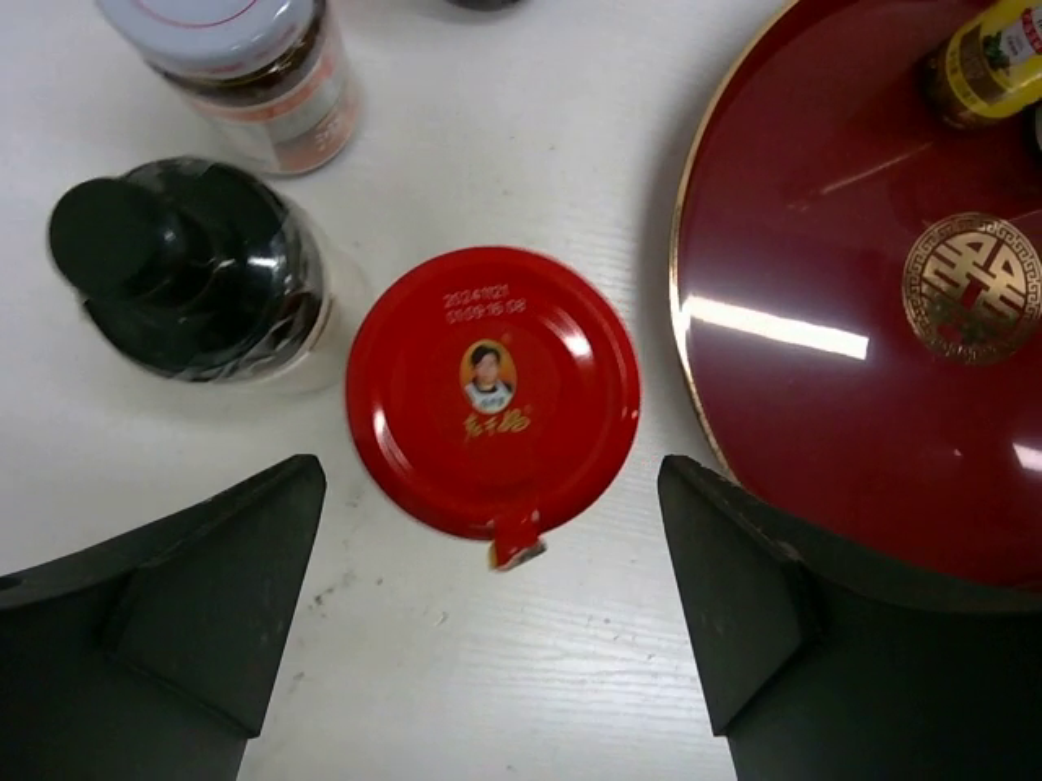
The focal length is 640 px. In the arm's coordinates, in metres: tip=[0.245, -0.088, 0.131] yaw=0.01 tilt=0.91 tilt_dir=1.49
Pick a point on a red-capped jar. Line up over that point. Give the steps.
Red-capped jar: pixel (489, 388)
Where the gripper would land: (467, 446)
Offset right in the picture ≈ 0.000 m
Offset up in the picture ≈ 0.019 m
Picture right, in the arm's axes = (cos(yaw), sin(yaw)) = (cos(0.01), sin(0.01)) = (1.000, 0.010)
Picture up, in the arm's axes = (-sin(yaw), cos(yaw)) = (-0.010, 1.000)
Move = offset right × picture right + offset up × picture up = 0.000 × (1.000, 0.010) + 0.019 × (-0.010, 1.000) = (0.000, 0.019) m
Goal = tip + move = (0.245, -0.088) + (0.000, 0.019) = (0.245, -0.069) m
Distance to move = √(0.000² + 0.019²) = 0.019 m
Lined up to begin with (within 0.02 m)? 0.019 < 0.02, so yes
